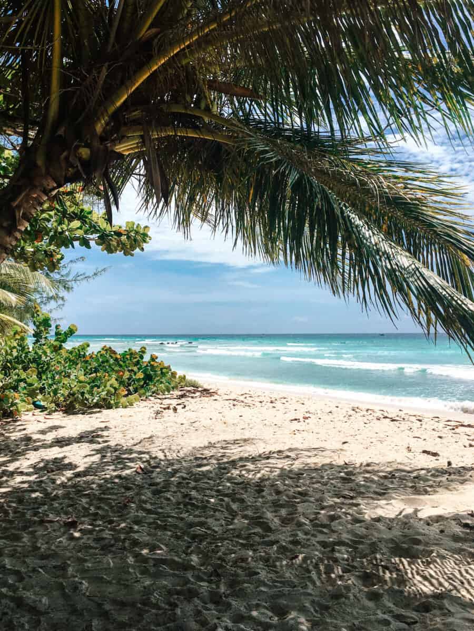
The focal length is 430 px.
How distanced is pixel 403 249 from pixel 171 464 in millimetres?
2602

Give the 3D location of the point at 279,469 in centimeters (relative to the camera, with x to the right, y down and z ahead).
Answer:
(36, 129, 363)

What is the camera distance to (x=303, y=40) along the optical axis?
2.25 meters

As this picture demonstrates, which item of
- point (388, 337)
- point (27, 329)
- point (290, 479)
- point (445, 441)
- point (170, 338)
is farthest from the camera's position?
point (170, 338)

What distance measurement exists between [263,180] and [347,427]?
11.0 ft

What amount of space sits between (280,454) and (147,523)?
70.6 inches

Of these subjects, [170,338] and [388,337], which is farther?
[170,338]

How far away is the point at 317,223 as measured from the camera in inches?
119

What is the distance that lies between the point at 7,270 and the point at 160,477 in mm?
7990

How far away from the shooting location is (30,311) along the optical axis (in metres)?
12.8

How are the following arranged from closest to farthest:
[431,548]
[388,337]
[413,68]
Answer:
[431,548] < [413,68] < [388,337]

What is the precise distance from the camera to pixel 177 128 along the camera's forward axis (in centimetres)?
318

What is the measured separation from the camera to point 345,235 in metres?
2.78

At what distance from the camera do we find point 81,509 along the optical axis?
280 centimetres

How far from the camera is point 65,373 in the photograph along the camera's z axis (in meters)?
6.62

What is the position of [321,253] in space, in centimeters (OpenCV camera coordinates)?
(62, -46, 319)

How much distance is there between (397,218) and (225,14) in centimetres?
167

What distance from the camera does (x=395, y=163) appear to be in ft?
11.1

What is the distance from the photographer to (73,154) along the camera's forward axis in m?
2.57

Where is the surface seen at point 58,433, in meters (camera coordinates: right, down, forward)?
(-2.01, 1.33, 4.89)

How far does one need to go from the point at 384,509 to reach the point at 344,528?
43 cm

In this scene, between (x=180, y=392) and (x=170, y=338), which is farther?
(x=170, y=338)

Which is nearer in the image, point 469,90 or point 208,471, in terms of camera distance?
point 469,90
